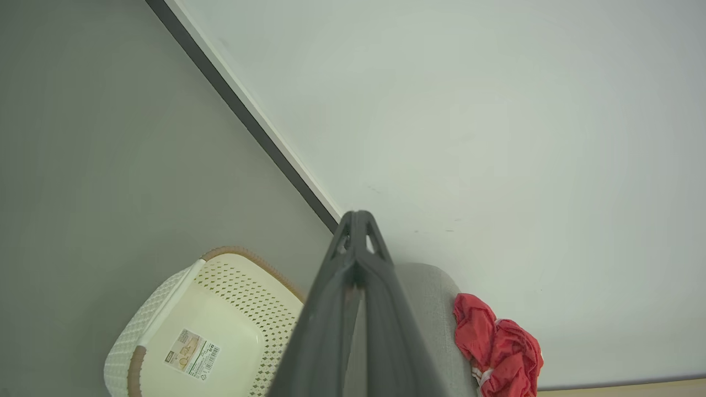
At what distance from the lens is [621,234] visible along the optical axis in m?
0.71

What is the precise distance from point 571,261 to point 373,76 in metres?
0.80

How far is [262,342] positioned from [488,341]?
1.579 feet

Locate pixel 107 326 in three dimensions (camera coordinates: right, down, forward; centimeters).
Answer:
(-34.7, 16.4, 35.6)

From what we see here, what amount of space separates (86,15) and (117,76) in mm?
119

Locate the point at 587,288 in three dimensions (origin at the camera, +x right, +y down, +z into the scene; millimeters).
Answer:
(775, 261, 855)

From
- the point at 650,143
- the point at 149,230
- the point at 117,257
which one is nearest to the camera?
the point at 117,257

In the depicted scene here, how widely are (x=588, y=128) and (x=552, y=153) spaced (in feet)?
0.28

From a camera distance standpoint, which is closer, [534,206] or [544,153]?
[544,153]

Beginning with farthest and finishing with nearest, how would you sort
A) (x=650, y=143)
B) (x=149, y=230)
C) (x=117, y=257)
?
(x=650, y=143) → (x=149, y=230) → (x=117, y=257)

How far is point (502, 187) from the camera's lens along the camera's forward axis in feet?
2.27

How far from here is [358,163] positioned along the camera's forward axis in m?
0.71

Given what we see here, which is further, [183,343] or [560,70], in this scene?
[560,70]

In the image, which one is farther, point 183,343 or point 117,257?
point 183,343

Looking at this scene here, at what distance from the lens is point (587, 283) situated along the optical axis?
84.1 cm

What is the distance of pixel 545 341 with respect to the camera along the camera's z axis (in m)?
1.07

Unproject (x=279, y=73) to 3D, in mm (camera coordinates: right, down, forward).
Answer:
(-168, -311, 597)

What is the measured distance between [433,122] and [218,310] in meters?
0.61

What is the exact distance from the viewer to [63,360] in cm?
30.6

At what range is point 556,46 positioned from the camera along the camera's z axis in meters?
0.50

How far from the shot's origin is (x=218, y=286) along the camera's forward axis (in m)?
0.48

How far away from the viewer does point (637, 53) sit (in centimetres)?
47.6

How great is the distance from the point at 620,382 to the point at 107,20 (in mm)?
2240
